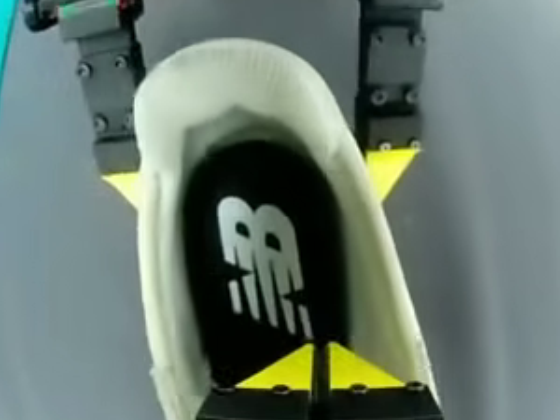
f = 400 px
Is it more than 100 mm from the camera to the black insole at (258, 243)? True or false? True.
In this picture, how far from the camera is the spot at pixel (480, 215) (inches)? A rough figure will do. Depth: 7 in.
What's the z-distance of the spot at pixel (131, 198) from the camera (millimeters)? Looks like 145 mm.
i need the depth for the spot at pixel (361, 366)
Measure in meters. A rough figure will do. About 0.10 m.
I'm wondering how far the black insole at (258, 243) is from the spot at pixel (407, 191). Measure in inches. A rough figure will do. They're about 3 in apart.
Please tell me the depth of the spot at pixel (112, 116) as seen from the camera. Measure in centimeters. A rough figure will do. Depth: 12 cm.
